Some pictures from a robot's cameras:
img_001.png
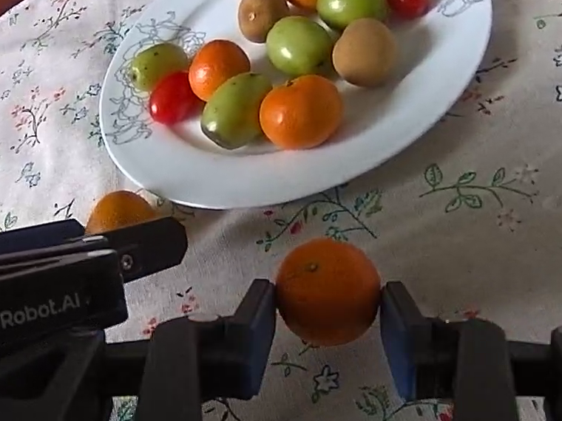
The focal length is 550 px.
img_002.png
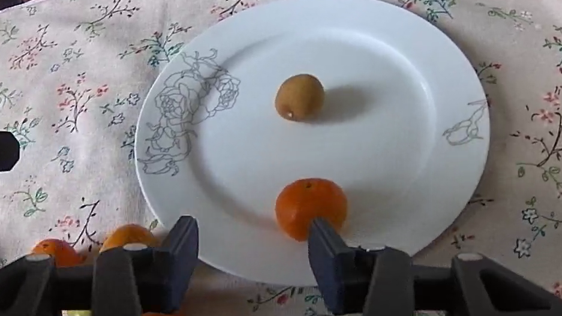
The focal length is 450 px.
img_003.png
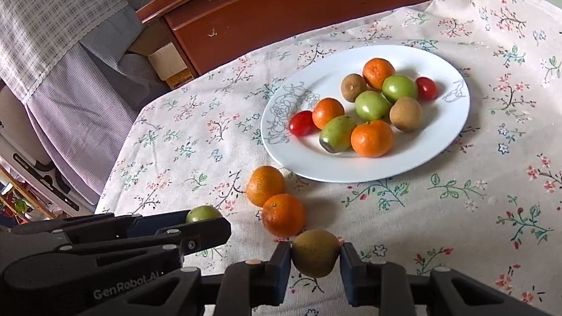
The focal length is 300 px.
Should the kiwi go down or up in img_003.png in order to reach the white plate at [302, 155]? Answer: Down.
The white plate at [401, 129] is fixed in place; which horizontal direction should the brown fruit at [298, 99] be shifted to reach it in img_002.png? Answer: Right.
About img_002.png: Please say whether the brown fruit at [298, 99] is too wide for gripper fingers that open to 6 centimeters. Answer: No.
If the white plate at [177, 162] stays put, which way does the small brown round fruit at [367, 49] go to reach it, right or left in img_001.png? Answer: Left.
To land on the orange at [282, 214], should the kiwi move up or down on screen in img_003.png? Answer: Down.
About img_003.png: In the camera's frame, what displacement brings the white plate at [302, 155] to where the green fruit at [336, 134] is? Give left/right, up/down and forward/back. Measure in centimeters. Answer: 2.7 centimeters right, 1.6 centimeters up, 1.9 centimeters back.
